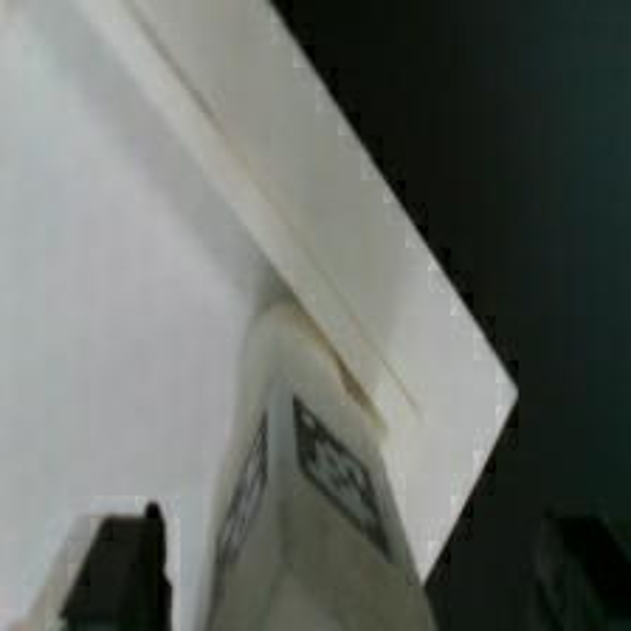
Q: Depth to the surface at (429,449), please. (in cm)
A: 12.5
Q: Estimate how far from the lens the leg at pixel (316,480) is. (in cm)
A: 7.6
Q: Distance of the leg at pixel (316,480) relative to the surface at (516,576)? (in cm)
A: 12.6
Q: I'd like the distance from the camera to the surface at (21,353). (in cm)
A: 13.2
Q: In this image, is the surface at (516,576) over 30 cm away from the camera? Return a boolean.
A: False
